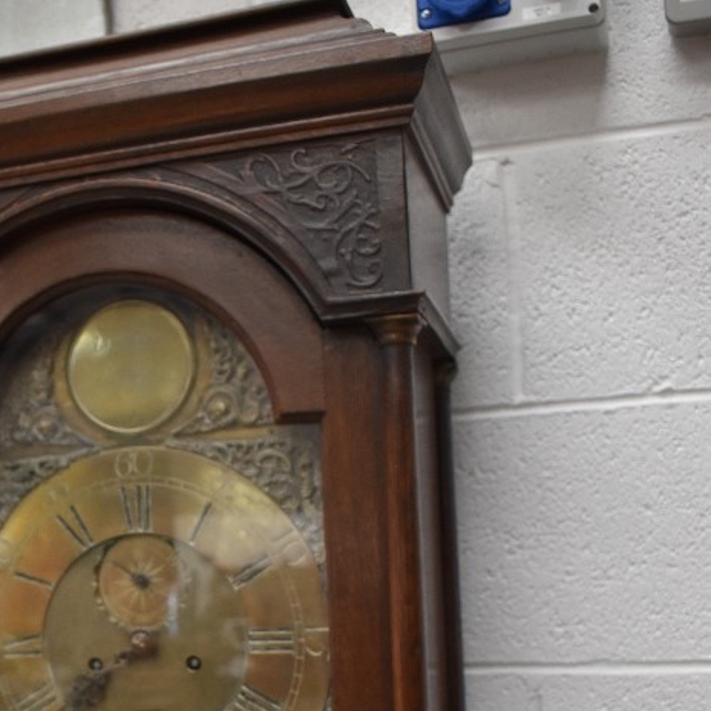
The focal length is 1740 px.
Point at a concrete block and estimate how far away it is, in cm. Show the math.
Pixel: (483, 290)
Opposite edges: (480, 158), (486, 406)
Size in pixels = √((486 - 480)² + (406 - 158)²) = 248 px
Physical size ≈ 22.1 cm
Depth = focal length × physical size / size in pixels = 1740 × 22.1 / 248 = 155.1 cm
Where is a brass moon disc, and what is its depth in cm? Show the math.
Pixel: (131, 366)
Opposite edges: (104, 428), (157, 304)
Size in pixels = √((157 - 104)² + (428 - 304)²) = 135 px
Physical size ≈ 10.5 cm
Depth = focal length × physical size / size in pixels = 1740 × 10.5 / 135 = 135.3 cm
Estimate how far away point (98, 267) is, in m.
1.34
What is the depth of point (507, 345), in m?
1.54
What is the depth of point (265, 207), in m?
1.28
